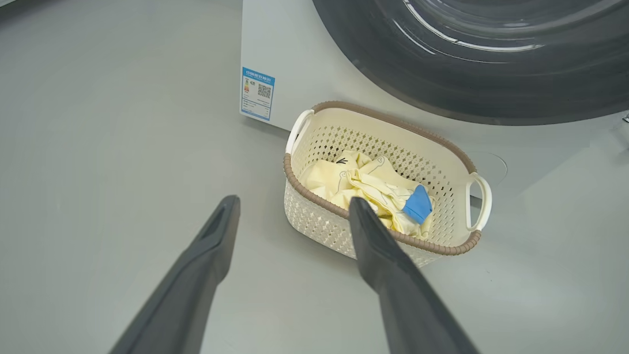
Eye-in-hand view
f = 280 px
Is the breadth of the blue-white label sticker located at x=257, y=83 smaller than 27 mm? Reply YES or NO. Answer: NO
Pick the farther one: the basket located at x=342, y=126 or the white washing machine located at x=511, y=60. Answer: My answer is the basket.
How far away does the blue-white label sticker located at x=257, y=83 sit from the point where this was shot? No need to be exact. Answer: Around 54 cm.
